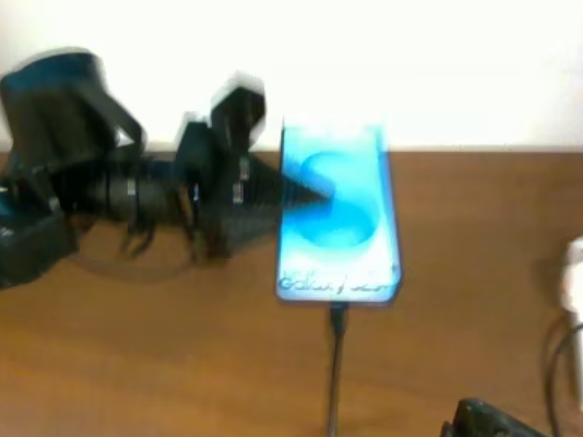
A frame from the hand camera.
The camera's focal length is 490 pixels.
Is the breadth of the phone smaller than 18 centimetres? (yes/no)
yes
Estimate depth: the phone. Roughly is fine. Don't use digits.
thirty-two centimetres
